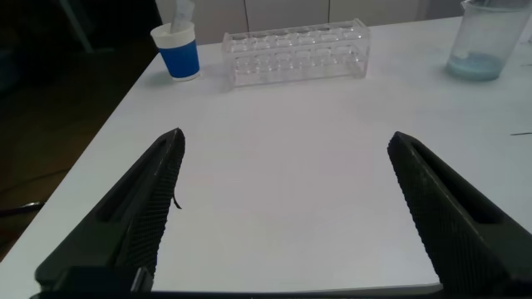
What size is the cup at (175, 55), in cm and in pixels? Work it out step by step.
Actual size ≈ 8.7 cm
Opposite edges: (173, 33), (179, 80)
Size in pixels = √((179 − 173)² + (80 − 33)²) = 47 px
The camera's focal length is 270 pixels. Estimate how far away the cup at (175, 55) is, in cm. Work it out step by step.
Distance from the camera = focal length × actual size ÷ size in pixels = 270 × 8.7 ÷ 47 = 50.0 cm
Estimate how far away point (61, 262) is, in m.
0.063
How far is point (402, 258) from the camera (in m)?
0.222
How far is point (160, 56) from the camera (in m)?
0.628
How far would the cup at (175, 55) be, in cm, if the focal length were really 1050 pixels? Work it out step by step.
Distance from the camera = focal length × actual size ÷ size in pixels = 1050 × 8.7 ÷ 47 = 194.4 cm
